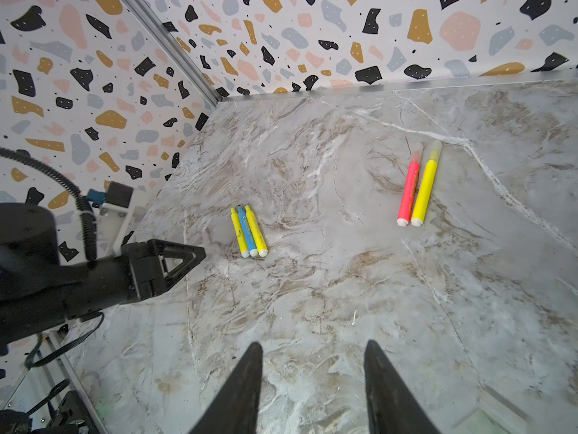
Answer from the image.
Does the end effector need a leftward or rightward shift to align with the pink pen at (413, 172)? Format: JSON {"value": "right"}
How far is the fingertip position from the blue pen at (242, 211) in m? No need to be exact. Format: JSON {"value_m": 0.41}
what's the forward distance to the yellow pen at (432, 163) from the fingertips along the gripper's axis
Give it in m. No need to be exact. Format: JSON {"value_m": 0.29}
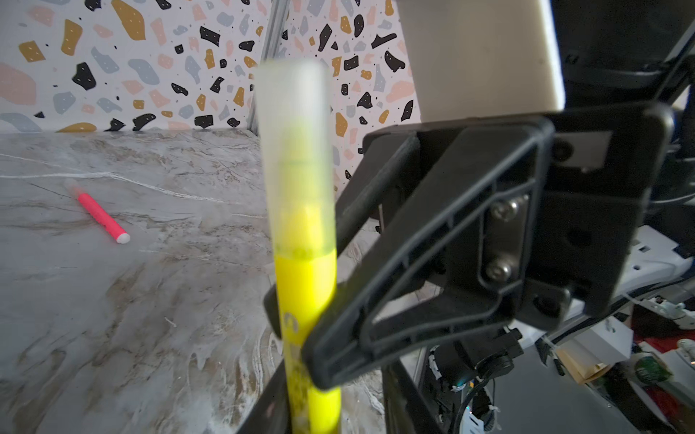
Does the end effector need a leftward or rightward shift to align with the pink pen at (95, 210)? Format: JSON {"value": "left"}
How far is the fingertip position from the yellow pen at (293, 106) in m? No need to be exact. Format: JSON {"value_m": 0.09}
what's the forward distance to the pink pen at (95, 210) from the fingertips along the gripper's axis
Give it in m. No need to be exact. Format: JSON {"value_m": 0.26}
